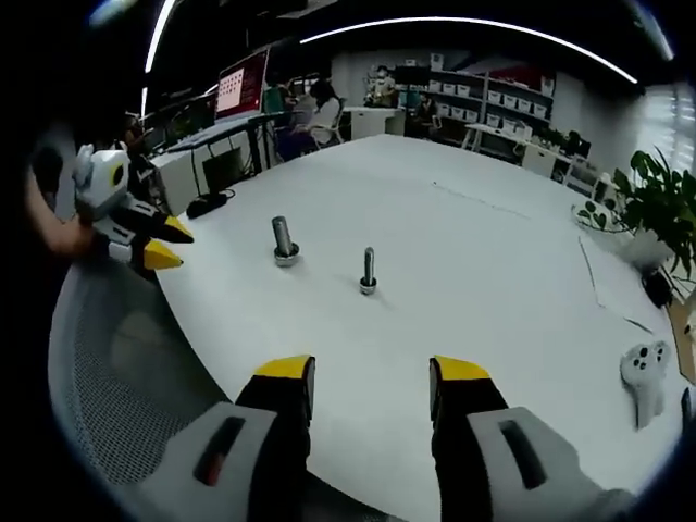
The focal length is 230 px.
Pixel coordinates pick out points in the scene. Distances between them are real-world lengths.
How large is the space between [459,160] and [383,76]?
4633mm

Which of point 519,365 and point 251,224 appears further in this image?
point 251,224

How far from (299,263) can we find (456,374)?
26.3 centimetres

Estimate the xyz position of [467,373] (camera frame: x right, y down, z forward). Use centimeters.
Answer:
(4.5, 4.8, 8.1)

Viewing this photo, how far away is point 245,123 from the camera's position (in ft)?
1.750

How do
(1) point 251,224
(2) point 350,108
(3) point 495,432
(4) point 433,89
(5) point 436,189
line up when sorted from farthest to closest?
(4) point 433,89
(2) point 350,108
(5) point 436,189
(1) point 251,224
(3) point 495,432

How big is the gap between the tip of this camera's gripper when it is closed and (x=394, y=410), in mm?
84

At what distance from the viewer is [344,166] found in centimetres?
63.7

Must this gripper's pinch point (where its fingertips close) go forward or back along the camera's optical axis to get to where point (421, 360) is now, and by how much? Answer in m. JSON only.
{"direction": "forward", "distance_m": 0.074}

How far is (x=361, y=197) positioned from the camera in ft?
1.532

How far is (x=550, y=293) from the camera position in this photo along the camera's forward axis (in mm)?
255

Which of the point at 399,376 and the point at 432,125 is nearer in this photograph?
the point at 399,376

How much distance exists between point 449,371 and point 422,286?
0.642 ft

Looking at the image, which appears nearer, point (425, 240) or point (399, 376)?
point (399, 376)

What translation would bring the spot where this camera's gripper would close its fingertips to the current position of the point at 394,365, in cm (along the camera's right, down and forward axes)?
(2.0, 4.4, 7.1)

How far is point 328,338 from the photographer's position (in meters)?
0.222

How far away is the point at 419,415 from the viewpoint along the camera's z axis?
0.522ft

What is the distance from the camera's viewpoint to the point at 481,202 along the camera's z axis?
46.7cm

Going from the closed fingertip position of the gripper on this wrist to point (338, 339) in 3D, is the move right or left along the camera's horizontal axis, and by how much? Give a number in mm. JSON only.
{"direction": "left", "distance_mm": 33}

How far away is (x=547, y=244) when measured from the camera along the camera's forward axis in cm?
34.9

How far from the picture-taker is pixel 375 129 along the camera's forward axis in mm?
3284

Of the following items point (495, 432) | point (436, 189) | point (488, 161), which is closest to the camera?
point (495, 432)

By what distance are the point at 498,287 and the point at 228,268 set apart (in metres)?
0.385

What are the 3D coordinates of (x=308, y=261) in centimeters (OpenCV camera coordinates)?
(-7.3, 0.2, 31.3)

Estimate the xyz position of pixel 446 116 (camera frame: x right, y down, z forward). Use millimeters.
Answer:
(1985, -3329, 4313)

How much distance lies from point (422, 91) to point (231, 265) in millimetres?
5881

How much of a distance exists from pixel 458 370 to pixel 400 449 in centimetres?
11.8
